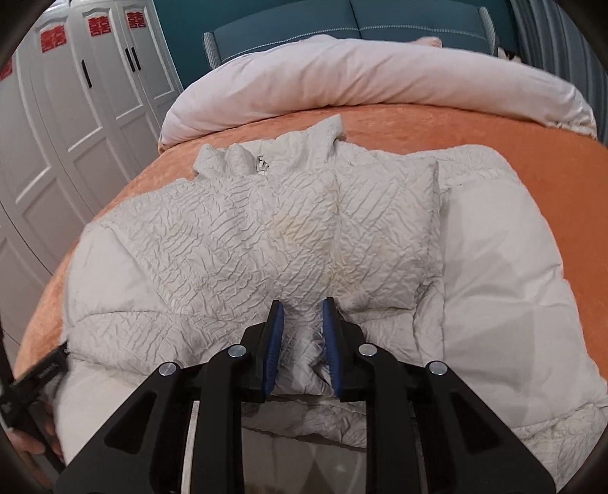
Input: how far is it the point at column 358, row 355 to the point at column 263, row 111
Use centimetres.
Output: Estimated: 66.3 cm.
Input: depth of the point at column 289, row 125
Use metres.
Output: 0.470 m from the camera.
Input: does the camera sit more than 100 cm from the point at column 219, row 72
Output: no
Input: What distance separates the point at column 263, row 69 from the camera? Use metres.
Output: I'd say 0.488 m.
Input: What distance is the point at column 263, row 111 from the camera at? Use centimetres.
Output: Depth: 57.1 cm.
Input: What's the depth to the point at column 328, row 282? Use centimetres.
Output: Roughly 12.2 cm from the viewpoint.
